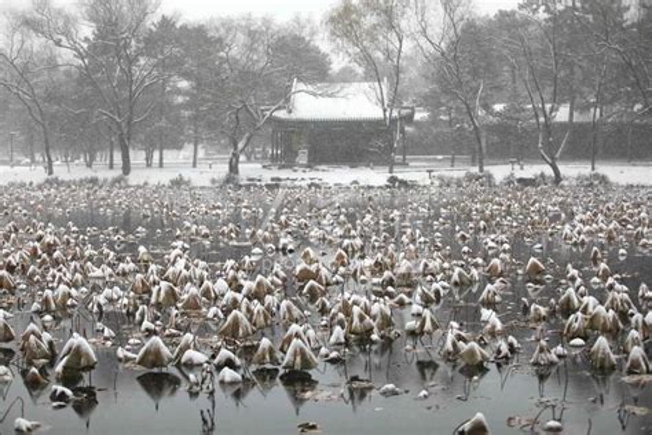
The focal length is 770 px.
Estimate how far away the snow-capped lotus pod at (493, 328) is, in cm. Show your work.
Opposite edges: (493, 316), (493, 337)
Real size ≈ 23.9 cm
Apparent size = 337 − 316 = 21 px
Depth = focal length × real size / apparent size = 770 × 23.9 / 21 = 876.3 cm
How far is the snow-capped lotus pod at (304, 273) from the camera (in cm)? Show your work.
Opposite edges: (295, 274), (316, 274)
Real size ≈ 33.3 cm
Apparent size = 316 − 295 = 21 px
Depth = focal length × real size / apparent size = 770 × 33.3 / 21 = 1221.0 cm
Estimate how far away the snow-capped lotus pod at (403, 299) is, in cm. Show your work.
Opposite edges: (392, 299), (411, 299)
Real size ≈ 26.4 cm
Apparent size = 411 − 392 = 19 px
Depth = focal length × real size / apparent size = 770 × 26.4 / 19 = 1069.9 cm
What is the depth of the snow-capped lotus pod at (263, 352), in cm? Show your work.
Opposite edges: (265, 336), (265, 365)
Real size ≈ 28.8 cm
Apparent size = 365 − 336 = 29 px
Depth = focal length × real size / apparent size = 770 × 28.8 / 29 = 764.7 cm
